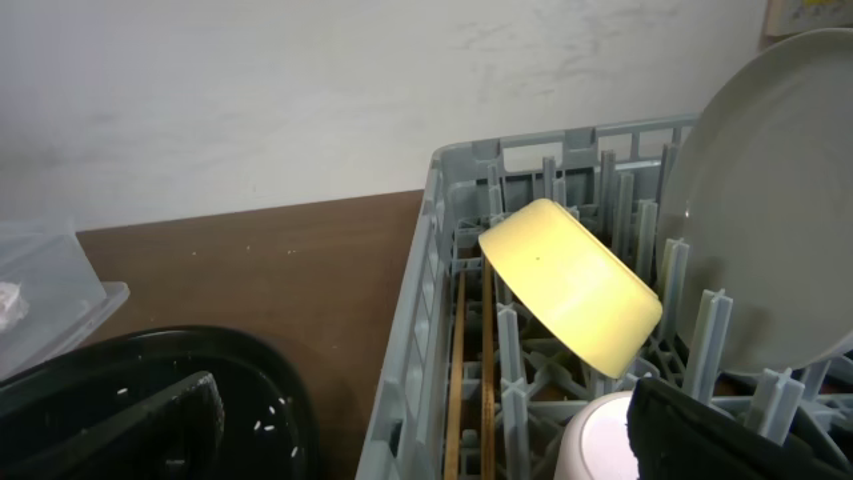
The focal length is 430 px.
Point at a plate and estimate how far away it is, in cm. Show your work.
Pixel: (756, 206)
Opposite edges: (755, 59), (755, 372)
Apparent span = 372 - 59 = 313 px
Physical span ≈ 19.5 cm
Distance = focal length * physical span / apparent span = 430 * 19.5 / 313 = 26.8 cm
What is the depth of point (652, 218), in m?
0.309
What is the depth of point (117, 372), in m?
0.380
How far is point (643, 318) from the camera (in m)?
0.231
